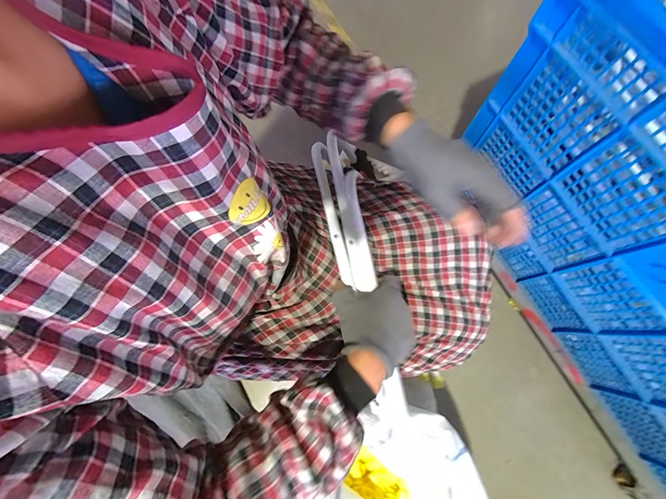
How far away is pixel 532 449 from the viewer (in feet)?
2.436

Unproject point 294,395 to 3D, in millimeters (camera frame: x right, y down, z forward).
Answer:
(-35, 132, 264)

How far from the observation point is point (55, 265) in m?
0.127

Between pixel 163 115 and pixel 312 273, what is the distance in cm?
28.0

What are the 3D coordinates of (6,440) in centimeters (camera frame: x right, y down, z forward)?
(-13.9, 8.1, 12.3)

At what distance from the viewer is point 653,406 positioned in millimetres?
558

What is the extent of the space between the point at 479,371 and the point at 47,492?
91.1 cm

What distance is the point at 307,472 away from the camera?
24.7 centimetres

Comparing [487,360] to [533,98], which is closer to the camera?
[533,98]

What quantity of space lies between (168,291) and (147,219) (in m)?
0.046

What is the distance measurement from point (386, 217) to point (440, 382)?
0.510m

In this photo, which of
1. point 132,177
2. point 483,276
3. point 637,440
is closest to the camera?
point 132,177

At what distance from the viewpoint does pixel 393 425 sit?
1.768 ft

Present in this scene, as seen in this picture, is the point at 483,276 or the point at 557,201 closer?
the point at 483,276

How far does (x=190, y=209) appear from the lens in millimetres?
193

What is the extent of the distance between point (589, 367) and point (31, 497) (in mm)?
930

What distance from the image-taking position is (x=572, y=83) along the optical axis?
16.87 inches

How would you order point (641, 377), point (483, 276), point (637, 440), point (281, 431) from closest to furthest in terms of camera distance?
point (281, 431), point (483, 276), point (641, 377), point (637, 440)

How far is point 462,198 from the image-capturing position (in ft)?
0.937

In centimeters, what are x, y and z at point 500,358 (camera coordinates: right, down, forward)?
(47.0, 30.6, 81.7)

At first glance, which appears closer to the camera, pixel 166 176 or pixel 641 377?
pixel 166 176

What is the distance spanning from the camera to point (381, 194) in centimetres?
43.9

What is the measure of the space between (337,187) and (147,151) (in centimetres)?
30.8
